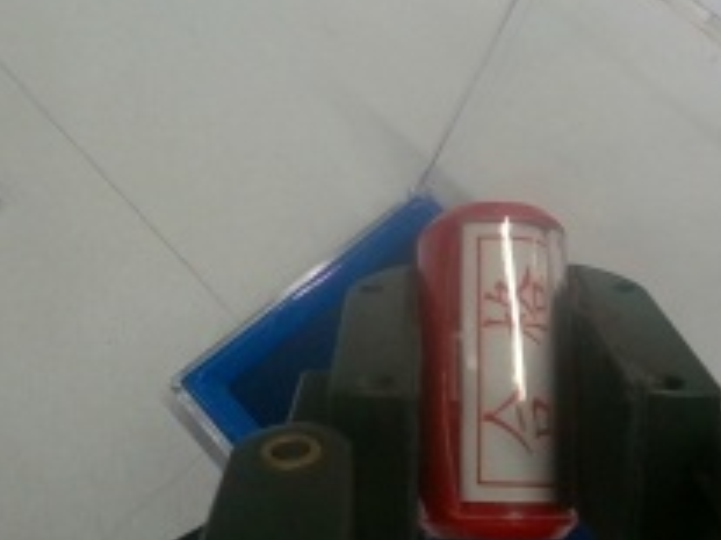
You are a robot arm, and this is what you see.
> Compute the depth of the spot at <19, 468> in camera coordinates.
[1] 304 mm [2] 197 mm
2
> Looking at this photo, what's the depth of the spot at <50, 395>?
[1] 205 mm [2] 291 mm [3] 413 mm [4] 145 mm
1
> Depth reading at the spot at <670, 172>?
[1] 232 mm [2] 337 mm [3] 159 mm
1
> Any idea how far the spot at <50, 395> is from the spot at <670, 172>?
[1] 66 mm [2] 328 mm [3] 112 mm [4] 192 mm
4
> Say how far the spot at <541, 270> is from the spot at <360, 54>.
[1] 85 mm [2] 174 mm [3] 41 mm [4] 20 mm
2
